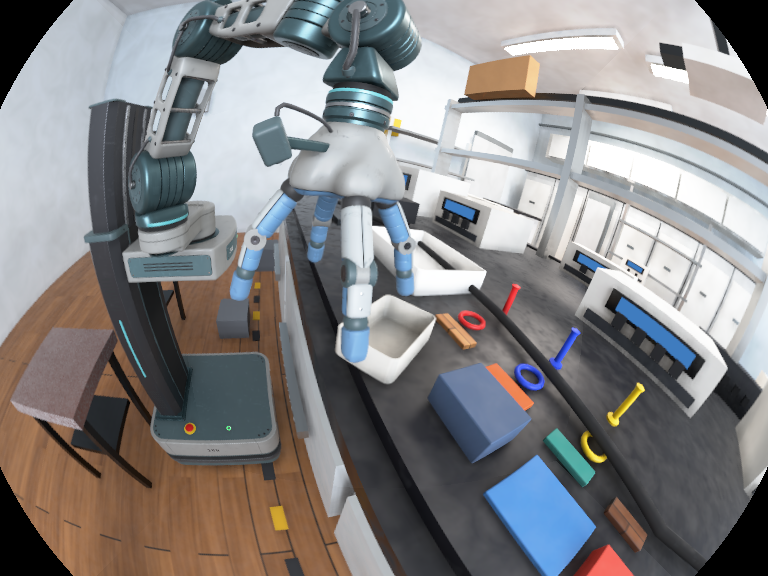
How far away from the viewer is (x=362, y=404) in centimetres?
29.7

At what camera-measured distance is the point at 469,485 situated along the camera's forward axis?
0.19 metres

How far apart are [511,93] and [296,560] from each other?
2705 millimetres

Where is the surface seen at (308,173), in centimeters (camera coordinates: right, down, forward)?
(-5.5, -8.4, 16.9)

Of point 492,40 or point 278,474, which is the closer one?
point 278,474

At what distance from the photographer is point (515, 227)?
1063 millimetres

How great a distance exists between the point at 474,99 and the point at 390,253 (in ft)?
6.54

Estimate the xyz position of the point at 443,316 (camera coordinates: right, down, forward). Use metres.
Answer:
(0.107, 0.051, 0.450)

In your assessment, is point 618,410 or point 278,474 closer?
point 618,410

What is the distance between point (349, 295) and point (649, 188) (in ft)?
14.67

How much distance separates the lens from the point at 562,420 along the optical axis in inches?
10.59

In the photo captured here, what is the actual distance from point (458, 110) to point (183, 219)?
7.455 feet

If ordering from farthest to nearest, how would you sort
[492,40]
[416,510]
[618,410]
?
[492,40] → [618,410] → [416,510]

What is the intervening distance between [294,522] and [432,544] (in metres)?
0.86

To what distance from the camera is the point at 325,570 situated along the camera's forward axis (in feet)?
1.52

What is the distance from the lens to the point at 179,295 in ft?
4.26

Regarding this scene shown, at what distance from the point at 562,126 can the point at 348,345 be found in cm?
575.8

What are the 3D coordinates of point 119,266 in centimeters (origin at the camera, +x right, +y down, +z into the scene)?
(-61.8, -5.0, 36.4)

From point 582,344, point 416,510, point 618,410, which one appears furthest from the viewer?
point 582,344

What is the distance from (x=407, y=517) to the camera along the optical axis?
175 millimetres

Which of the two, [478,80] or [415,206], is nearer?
[415,206]

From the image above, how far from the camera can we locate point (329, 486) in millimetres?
450

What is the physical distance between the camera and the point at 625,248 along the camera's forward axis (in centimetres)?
242.2
